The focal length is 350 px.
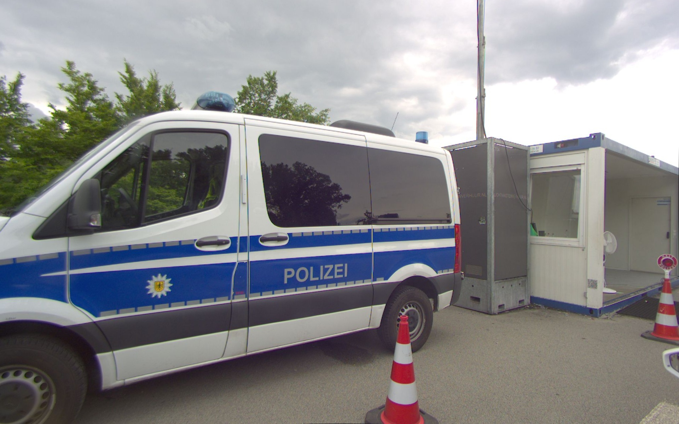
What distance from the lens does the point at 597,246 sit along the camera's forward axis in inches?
218

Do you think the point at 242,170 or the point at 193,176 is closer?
the point at 242,170

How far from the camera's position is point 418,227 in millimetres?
3900

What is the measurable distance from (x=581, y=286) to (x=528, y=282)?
815 mm

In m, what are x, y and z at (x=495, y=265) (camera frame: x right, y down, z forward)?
(2.45, 0.78, 5.56)

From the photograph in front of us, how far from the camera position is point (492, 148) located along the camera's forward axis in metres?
5.57

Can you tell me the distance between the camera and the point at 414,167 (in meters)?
4.00

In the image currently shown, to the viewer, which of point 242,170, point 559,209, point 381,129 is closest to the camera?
point 242,170

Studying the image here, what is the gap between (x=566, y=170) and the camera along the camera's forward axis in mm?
6060

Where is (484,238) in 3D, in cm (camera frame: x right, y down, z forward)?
(226, 36, 551)

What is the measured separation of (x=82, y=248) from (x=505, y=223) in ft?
18.4

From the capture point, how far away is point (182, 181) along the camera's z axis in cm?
419

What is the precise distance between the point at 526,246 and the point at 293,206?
432 centimetres

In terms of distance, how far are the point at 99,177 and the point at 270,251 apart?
2222 mm

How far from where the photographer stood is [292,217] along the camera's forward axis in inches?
191

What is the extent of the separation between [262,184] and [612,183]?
1125cm

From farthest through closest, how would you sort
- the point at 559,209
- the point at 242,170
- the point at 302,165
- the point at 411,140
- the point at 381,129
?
1. the point at 559,209
2. the point at 302,165
3. the point at 411,140
4. the point at 381,129
5. the point at 242,170

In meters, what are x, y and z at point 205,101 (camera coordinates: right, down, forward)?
(-1.11, -0.88, 2.82)

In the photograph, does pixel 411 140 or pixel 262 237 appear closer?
pixel 262 237

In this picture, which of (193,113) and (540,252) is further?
(540,252)

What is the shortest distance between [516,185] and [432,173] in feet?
9.26

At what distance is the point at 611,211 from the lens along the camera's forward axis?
400 inches

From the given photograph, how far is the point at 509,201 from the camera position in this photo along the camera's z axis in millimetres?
5790
